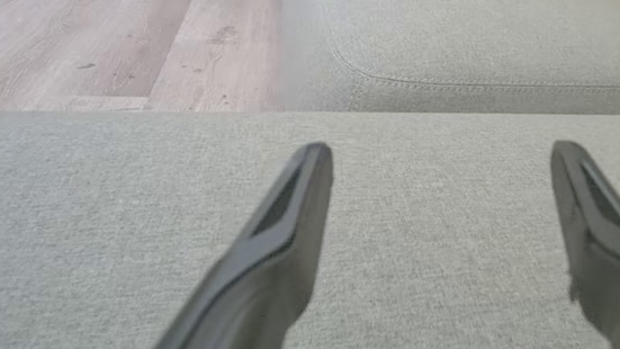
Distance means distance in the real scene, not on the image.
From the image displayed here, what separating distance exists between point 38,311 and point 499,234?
181mm

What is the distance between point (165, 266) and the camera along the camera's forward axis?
23.6cm

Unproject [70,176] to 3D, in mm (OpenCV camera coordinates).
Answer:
(-113, 0, 297)

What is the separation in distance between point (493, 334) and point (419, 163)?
12.4cm

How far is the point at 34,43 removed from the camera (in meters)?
1.366

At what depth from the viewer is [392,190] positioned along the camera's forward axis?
281 mm

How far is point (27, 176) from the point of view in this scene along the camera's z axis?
0.978ft

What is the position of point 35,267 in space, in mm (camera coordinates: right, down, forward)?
(-101, 34, 238)

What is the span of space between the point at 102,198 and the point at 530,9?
53.7 centimetres

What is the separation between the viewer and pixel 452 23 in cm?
57.8

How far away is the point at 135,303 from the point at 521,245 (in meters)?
0.157

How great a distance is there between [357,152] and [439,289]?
0.117 metres

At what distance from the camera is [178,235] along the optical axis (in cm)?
25.1

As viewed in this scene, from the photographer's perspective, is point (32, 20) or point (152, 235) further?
point (32, 20)

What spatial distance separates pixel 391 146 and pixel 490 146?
0.063 m

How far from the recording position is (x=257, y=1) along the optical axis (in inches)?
69.09

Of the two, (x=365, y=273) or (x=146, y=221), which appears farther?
(x=146, y=221)

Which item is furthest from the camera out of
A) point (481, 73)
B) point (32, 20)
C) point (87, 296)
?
point (32, 20)

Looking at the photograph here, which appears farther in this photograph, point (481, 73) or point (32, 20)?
point (32, 20)

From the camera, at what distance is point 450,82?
516mm

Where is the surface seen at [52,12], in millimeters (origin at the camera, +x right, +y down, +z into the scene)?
(-655, -422, 1553)

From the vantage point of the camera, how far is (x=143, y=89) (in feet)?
3.925

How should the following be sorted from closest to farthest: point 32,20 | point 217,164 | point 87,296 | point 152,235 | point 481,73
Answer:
point 87,296, point 152,235, point 217,164, point 481,73, point 32,20
